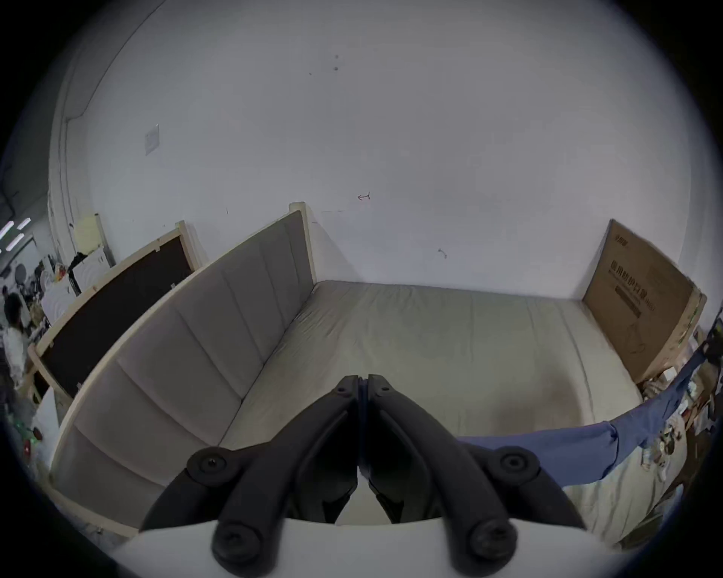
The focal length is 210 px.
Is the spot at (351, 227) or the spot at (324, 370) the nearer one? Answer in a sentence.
Depth-wise, of the spot at (351, 227) and the spot at (324, 370), the nearer is the spot at (324, 370).
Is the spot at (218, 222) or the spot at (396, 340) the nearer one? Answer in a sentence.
Depth-wise, of the spot at (218, 222) and the spot at (396, 340), the nearer is the spot at (396, 340).
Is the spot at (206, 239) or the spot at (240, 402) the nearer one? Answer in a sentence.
Depth-wise, of the spot at (206, 239) and the spot at (240, 402), the nearer is the spot at (240, 402).
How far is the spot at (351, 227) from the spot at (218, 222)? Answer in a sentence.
The distance from the spot at (351, 227) to the spot at (218, 222) is 74.3 cm.
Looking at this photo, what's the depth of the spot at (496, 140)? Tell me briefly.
The spot at (496, 140) is at a depth of 55.1 cm.
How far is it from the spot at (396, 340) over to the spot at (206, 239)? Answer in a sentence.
In the real scene, the spot at (396, 340) and the spot at (206, 239) are separated by 119.3 cm, point to point.
